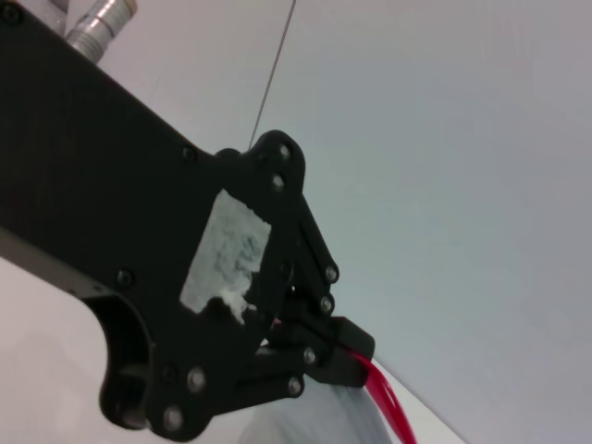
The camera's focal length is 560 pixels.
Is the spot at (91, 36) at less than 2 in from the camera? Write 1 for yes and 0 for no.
0
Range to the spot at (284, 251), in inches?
It's about 5.1 in away.
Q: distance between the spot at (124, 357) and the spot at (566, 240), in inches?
approx 11.5 in
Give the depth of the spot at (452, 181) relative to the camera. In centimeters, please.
The depth is 38.1 cm.
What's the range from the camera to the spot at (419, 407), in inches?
16.4 in, roughly.
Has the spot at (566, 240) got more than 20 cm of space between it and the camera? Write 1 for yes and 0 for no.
1
